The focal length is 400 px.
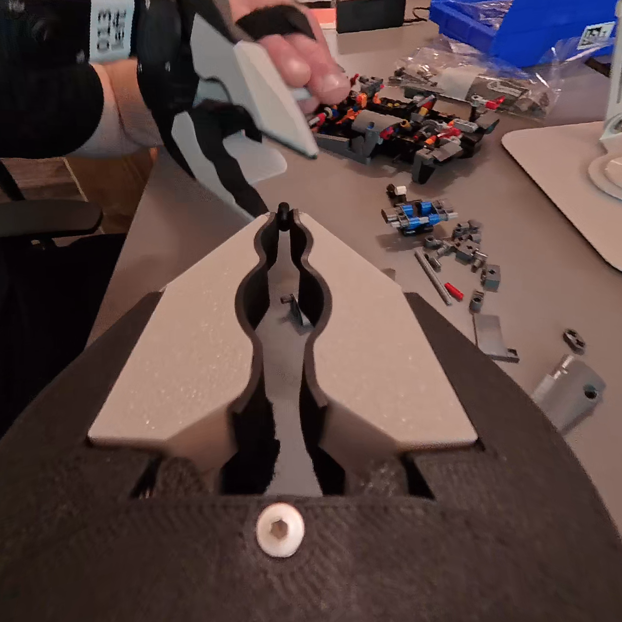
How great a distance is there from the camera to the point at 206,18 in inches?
6.87

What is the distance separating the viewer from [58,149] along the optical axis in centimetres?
38.3

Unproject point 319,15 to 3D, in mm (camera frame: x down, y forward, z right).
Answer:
(-642, 773, 13)

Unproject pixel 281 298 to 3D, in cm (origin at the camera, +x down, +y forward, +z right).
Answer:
(-1.4, 30.0, -2.6)

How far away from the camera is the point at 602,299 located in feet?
0.959

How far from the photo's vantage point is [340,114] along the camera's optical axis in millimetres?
440

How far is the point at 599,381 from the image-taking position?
0.801 ft

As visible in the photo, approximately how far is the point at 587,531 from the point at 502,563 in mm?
16

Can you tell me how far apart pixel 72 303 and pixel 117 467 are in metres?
0.435

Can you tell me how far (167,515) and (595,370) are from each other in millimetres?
277

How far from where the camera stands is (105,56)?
0.216 meters

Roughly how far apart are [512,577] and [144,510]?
0.044 metres

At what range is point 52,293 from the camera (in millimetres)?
410

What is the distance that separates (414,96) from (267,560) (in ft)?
1.576

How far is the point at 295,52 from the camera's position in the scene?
199mm

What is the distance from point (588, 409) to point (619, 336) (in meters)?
0.063

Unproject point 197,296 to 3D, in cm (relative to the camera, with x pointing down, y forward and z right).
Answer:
(-0.5, 9.1, -2.7)

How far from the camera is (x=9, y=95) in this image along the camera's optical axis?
31.7 cm
